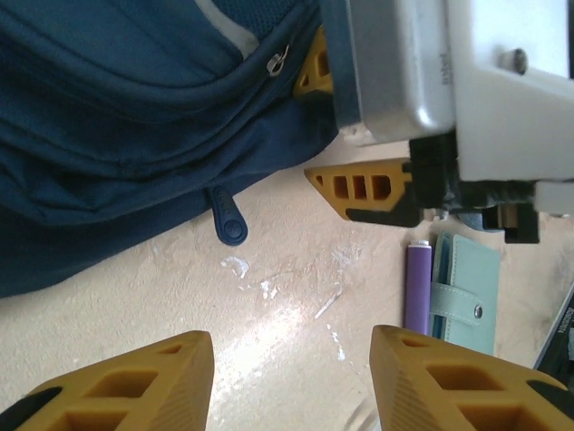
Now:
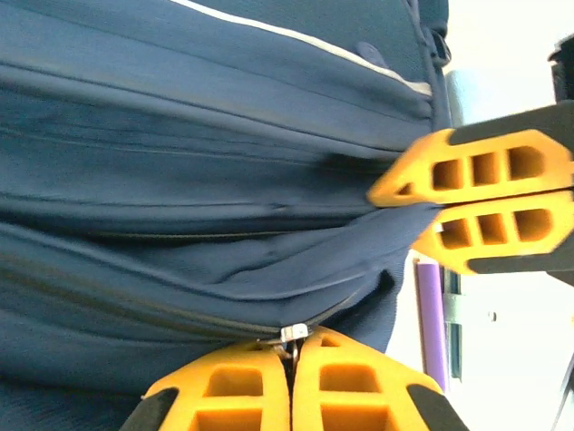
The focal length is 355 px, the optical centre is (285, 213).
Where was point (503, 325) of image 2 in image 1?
[485, 322]
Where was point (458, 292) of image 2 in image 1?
[447, 283]
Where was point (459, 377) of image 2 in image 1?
hidden
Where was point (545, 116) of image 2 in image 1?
moved
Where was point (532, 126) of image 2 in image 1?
moved
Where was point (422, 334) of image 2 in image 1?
[403, 323]
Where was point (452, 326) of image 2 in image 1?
[436, 318]
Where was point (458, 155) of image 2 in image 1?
moved
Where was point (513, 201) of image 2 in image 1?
moved
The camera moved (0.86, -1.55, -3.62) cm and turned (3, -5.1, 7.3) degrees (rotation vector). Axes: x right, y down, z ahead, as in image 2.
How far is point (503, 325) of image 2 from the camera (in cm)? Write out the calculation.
Match in image 1: (485, 322)
Lens distortion: small
With the camera's turn undone = (485, 322) rotated by (-3, 5.1, -7.3) degrees = (547, 319)
Disparity in x = 547 − 503 = 44 px
Pixels from centre = 547 − 285 = 262 px
Depth = (focal length × move right − pixels from centre × move ahead) / disparity = (355 × 0.86 − 262 × (-3.62)) / 44 = (305.3 − (-948.44)) / 44 = 1253.74 / 44 = 28.5 cm
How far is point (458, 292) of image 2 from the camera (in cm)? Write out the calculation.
Match in image 1: (447, 283)
Lens distortion: small
With the camera's turn undone = (447, 283) rotated by (-3, 5.1, -7.3) degrees = (498, 282)
Disparity in x = 498 − 458 = 40 px
Pixels from centre = 498 − 285 = 213 px
Depth = (focal length × move right − pixels from centre × move ahead) / disparity = (355 × 0.86 − 213 × (-3.62)) / 40 = (305.3 − (-771.06)) / 40 = 1076.36 / 40 = 26.9 cm
